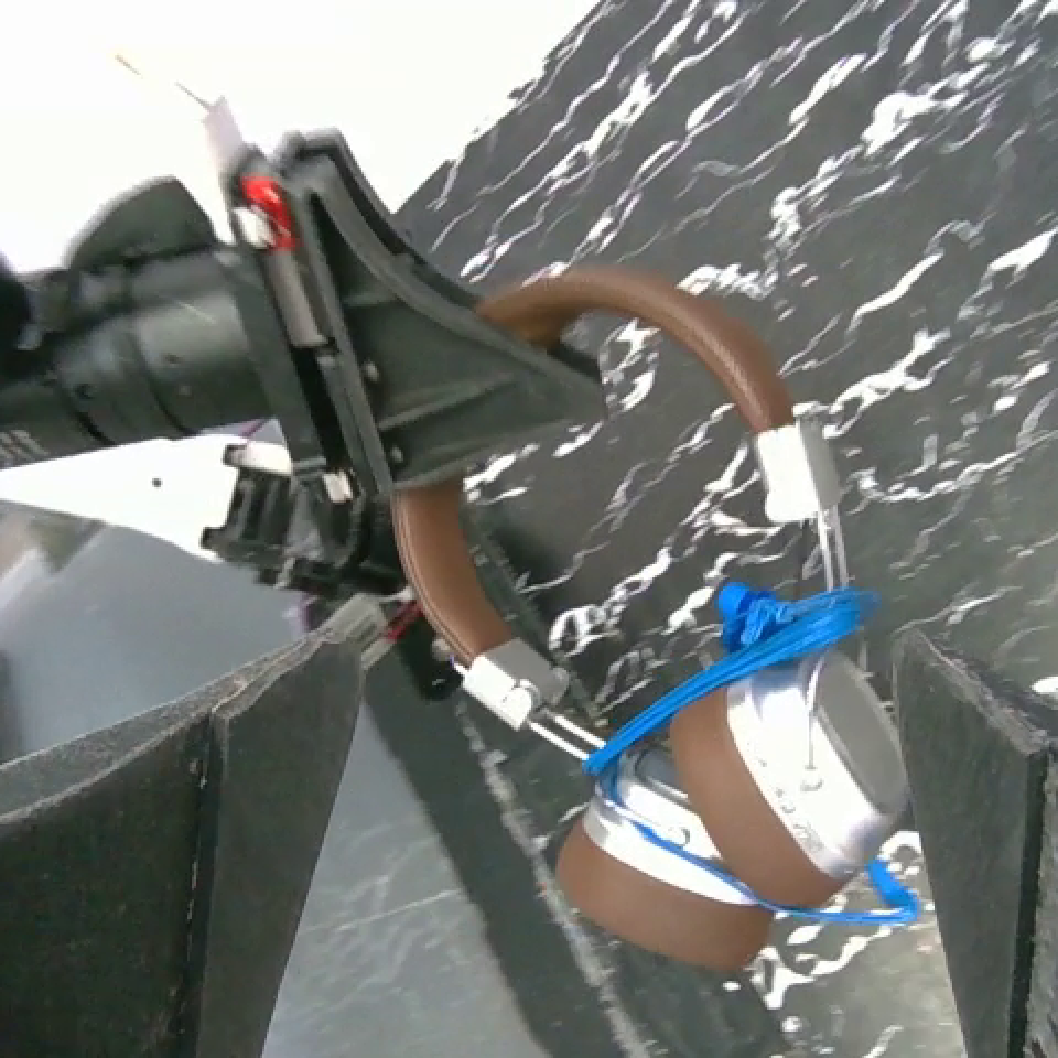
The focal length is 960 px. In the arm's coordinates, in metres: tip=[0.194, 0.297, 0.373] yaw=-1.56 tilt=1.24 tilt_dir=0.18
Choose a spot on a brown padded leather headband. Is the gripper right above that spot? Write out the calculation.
Brown padded leather headband: pixel (543, 307)
Spot straight below the gripper: (860, 742)
Offset right in the picture ≈ -0.078 m
Offset up in the picture ≈ 0.133 m
Picture right, in the arm's axes = (cos(yaw), sin(yaw)) = (cos(-1.56), sin(-1.56)) = (0.011, -1.000)
Picture up, in the arm's axes = (-sin(yaw), cos(yaw)) = (1.000, 0.011)
Move = offset right × picture right + offset up × picture up = -0.078 × (0.011, -1.000) + 0.133 × (1.000, 0.011) = (0.132, 0.079) m
New position = tip + move = (0.194, 0.297) + (0.132, 0.079) = (0.326, 0.376) m
Distance to move = √(0.132² + 0.079²) = 0.154 m
Lined up (within 0.02 m)? 0.154 ≥ 0.02, so no
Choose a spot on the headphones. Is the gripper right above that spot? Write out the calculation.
Headphones: pixel (743, 810)
Spot straight below the gripper: (860, 742)
Offset right in the picture ≈ -0.033 m
Offset up in the picture ≈ -0.018 m
Picture right, in the arm's axes = (cos(yaw), sin(yaw)) = (cos(-1.56), sin(-1.56)) = (0.011, -1.000)
Picture up, in the arm's axes = (-sin(yaw), cos(yaw)) = (1.000, 0.011)
Move = offset right × picture right + offset up × picture up = -0.033 × (0.011, -1.000) + (-0.018) × (1.000, 0.011) = (-0.018, 0.033) m
New position = tip + move = (0.194, 0.297) + (-0.018, 0.033) = (0.176, 0.330) m
Distance to move = √((-0.018)² + 0.033²) = 0.038 m
Lined up (within 0.02 m)? 0.038 ≥ 0.02, so no
